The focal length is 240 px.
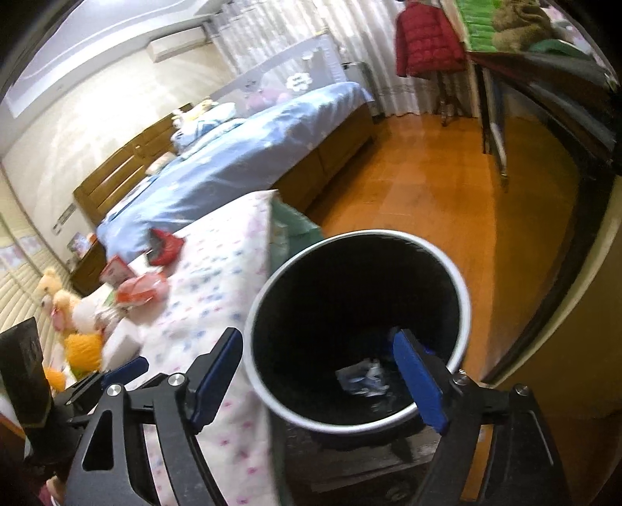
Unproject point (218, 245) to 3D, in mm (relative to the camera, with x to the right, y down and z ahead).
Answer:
(-137, -32, 321)

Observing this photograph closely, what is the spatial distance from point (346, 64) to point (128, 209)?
211.6 cm

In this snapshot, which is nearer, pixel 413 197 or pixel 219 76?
pixel 413 197

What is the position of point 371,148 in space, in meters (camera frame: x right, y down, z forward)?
(0.392, -0.835, 1.509)

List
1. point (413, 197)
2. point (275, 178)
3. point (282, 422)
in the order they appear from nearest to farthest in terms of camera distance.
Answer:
1. point (282, 422)
2. point (275, 178)
3. point (413, 197)

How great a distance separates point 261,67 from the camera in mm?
1503

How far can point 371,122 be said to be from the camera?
1.503 meters

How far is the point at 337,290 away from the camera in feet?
0.975

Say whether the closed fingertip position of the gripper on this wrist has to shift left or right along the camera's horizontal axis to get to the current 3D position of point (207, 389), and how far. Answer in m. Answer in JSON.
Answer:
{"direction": "left", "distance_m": 0.039}

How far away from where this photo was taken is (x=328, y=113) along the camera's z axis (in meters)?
1.080

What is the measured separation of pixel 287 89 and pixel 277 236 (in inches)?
74.31

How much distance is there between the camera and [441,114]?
1671mm

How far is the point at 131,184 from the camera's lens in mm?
1815

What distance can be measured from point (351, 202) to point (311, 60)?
4.238ft

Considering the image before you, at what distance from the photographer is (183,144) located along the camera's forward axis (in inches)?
58.21

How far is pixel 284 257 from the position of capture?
38.4 cm

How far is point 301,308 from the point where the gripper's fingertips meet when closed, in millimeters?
158

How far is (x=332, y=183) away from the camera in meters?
1.332

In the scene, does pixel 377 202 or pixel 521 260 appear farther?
pixel 377 202

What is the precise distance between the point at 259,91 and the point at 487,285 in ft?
7.469

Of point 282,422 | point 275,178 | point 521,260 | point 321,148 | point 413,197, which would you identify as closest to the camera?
point 282,422

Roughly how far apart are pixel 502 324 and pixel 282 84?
2.168 meters

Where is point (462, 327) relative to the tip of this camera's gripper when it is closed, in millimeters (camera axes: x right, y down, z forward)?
(105, 6, 17)

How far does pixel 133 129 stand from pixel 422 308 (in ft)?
9.762

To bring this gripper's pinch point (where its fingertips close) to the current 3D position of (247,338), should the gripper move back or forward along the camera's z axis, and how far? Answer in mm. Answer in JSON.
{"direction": "forward", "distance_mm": 87}

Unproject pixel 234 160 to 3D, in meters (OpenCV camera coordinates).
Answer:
(-0.280, -0.374, 0.746)

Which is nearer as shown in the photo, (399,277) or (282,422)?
(282,422)
